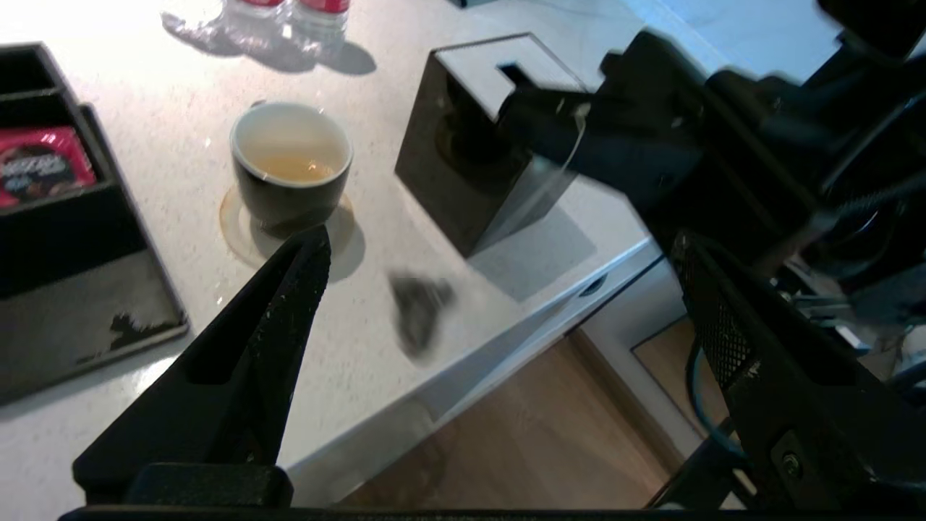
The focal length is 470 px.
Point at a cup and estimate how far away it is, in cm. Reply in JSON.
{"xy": [291, 143], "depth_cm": 41.2}
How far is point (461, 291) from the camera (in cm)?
46.8
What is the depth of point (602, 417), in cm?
152.5
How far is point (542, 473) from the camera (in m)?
1.355
